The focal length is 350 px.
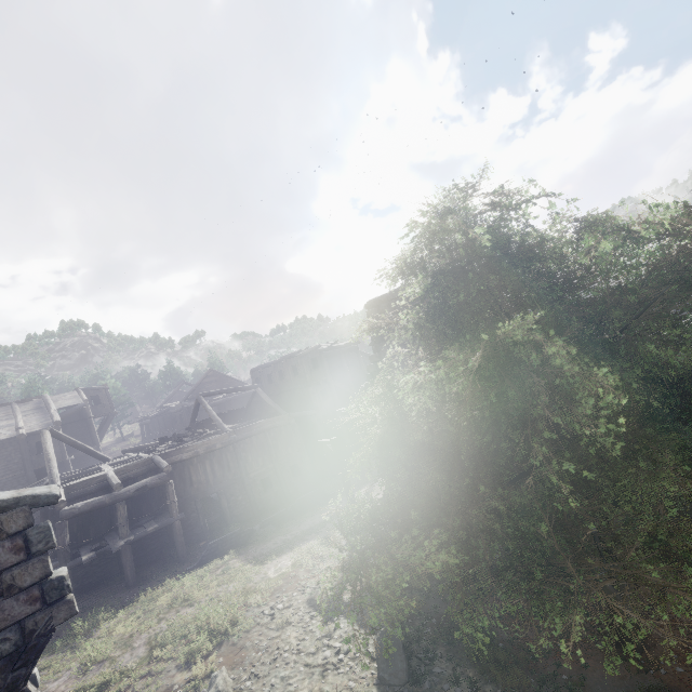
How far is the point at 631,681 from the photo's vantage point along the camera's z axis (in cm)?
752

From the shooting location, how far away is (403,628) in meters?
10.2

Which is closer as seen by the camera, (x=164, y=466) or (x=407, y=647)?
(x=407, y=647)

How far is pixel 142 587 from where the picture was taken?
15.5 meters

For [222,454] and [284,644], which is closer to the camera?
[284,644]

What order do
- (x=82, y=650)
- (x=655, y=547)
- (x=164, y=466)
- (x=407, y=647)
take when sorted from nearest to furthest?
(x=655, y=547)
(x=407, y=647)
(x=82, y=650)
(x=164, y=466)

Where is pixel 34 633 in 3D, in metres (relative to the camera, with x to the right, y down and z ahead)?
(-4.95, 4.56, 5.49)

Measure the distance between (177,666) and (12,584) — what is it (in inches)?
313

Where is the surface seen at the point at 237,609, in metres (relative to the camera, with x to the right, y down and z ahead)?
(-4.05, 9.81, 12.90)

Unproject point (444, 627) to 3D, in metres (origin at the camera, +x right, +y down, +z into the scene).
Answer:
(2.84, 8.09, 9.94)

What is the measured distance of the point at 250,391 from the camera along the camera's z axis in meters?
42.6

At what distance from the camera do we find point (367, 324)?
8.20m

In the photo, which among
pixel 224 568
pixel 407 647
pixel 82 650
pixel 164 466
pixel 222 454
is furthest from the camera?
pixel 222 454

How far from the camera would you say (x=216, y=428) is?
29188 millimetres

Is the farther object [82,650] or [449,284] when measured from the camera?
[82,650]

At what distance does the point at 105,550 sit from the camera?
16.2 metres

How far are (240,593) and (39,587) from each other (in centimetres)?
1011

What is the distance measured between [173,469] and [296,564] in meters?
10.1

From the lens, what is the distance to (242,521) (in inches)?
874

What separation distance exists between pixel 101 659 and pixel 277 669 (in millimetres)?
6565

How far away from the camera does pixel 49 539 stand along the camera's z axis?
5.85 meters

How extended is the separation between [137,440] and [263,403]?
98.7 ft

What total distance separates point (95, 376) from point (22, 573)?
64.5 meters
